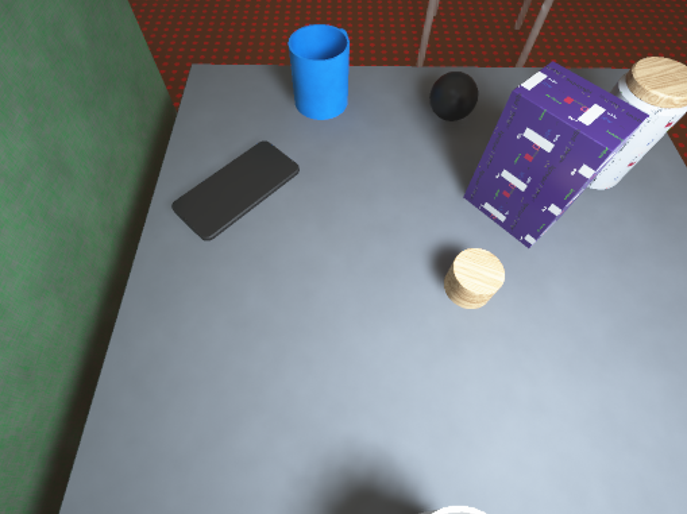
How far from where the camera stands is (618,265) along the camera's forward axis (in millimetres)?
473

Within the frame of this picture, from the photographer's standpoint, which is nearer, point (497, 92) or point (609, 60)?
point (497, 92)

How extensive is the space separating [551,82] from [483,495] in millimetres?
381

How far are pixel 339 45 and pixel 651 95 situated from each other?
14.63 inches

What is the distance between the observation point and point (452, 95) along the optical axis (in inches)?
20.68

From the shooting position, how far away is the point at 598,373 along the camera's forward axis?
0.414m

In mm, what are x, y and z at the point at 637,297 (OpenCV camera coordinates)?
(330, 44, 454)

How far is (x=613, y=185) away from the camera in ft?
1.693

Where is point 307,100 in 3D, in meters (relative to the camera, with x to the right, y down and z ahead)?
(-0.052, -0.222, 0.549)

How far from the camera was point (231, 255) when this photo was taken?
1.538ft

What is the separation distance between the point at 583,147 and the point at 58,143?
52.5 cm

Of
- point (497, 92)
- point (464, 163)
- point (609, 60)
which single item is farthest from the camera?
point (609, 60)

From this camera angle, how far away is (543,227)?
44.1 centimetres

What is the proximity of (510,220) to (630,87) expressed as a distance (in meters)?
0.181

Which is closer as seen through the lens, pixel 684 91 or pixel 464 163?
pixel 684 91

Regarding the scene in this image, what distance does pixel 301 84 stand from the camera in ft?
1.738

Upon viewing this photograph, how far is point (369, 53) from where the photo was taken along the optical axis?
165.3cm
